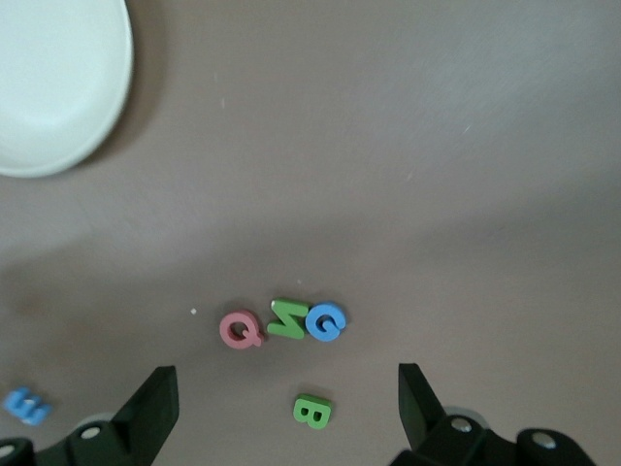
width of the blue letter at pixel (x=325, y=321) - 0.03 m
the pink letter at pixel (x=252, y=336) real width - 0.03 m
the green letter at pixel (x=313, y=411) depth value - 0.32 m
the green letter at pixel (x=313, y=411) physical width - 0.03 m
